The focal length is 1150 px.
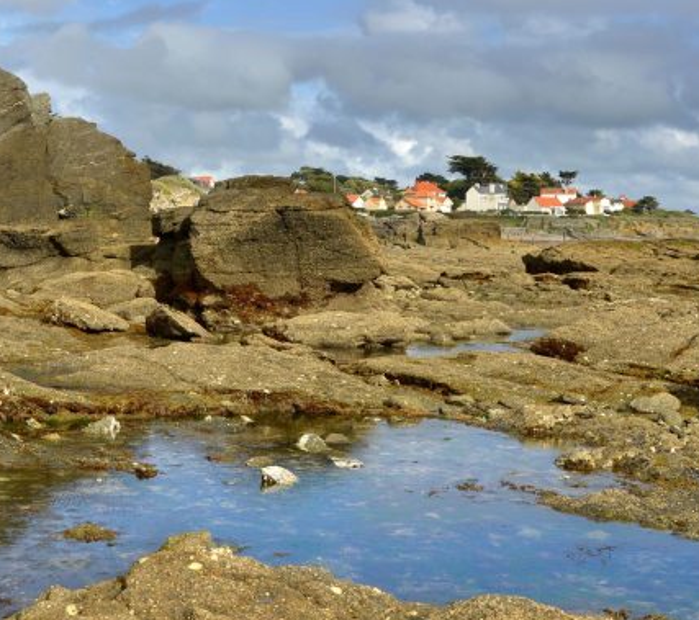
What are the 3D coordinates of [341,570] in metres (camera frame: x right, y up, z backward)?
(-0.11, -3.32, -14.78)

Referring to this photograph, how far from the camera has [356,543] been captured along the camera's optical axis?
1602cm

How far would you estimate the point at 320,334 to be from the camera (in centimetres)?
3582

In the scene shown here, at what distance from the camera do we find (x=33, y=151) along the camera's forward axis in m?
47.3

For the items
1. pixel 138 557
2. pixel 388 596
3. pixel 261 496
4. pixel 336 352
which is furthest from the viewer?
pixel 336 352

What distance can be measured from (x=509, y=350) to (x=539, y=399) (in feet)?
24.0

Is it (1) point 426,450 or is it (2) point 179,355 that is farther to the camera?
(2) point 179,355

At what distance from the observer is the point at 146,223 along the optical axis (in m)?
50.4

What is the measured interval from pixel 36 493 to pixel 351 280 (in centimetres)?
2432

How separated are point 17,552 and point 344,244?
2731 centimetres

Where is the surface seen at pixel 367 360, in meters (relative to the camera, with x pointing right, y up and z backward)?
(0.46, -1.35, -30.76)

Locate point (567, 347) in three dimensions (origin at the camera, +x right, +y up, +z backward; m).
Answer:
(6.07, -1.05, -32.97)

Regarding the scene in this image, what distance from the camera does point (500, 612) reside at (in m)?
11.1

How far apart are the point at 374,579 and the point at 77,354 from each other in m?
15.8

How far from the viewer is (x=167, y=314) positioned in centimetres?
3470

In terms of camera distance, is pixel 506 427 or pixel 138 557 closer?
pixel 138 557

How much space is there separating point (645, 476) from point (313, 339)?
16.5 meters

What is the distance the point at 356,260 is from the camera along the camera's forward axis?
135 ft

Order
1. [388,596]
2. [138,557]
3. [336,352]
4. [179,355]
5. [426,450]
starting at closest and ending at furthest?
[388,596] → [138,557] → [426,450] → [179,355] → [336,352]

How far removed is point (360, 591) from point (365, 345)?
24.3m

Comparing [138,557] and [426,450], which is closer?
[138,557]

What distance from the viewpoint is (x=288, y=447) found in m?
22.3

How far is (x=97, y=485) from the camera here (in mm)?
18553
